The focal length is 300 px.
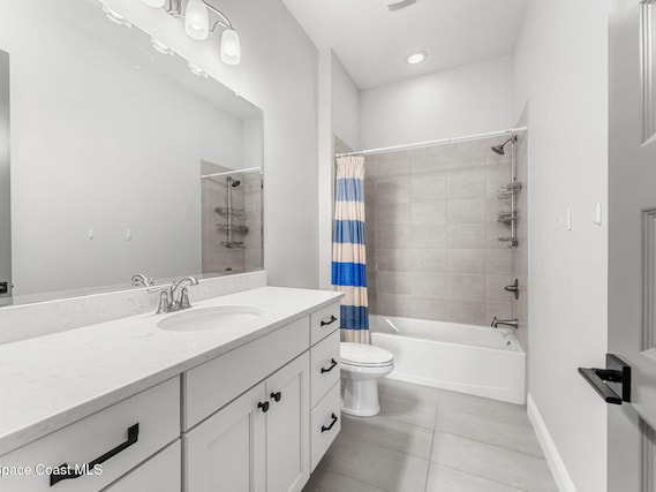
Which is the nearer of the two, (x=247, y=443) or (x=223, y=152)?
(x=247, y=443)

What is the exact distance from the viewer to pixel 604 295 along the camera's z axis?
1.05m

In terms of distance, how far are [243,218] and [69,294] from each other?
90 centimetres

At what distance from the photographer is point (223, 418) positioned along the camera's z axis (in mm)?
805

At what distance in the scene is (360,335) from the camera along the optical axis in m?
2.53

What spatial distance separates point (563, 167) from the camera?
1.45 meters

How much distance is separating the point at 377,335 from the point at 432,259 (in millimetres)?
1003

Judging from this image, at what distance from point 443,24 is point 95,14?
2313mm

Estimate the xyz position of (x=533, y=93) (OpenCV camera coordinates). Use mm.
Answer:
(1334, -994, 2014)

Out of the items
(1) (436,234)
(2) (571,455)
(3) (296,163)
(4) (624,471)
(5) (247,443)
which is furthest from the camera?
(1) (436,234)

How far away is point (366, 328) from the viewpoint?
2.55 metres

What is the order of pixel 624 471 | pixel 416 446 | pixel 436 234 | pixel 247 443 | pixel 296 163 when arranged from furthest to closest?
pixel 436 234, pixel 296 163, pixel 416 446, pixel 247 443, pixel 624 471

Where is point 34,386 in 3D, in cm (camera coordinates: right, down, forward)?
(-55, 26, 53)

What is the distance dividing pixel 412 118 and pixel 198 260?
2.67 metres

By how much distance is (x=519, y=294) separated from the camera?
246cm

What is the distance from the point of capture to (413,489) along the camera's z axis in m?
1.42

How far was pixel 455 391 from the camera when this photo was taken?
2343 mm

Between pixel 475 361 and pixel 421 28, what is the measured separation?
2582mm

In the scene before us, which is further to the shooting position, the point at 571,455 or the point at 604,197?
the point at 571,455

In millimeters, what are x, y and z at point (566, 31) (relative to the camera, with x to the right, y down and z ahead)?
(1075, -969, 1401)

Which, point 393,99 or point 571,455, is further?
point 393,99

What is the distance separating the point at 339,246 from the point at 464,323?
1.47m

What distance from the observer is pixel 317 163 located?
2.57m
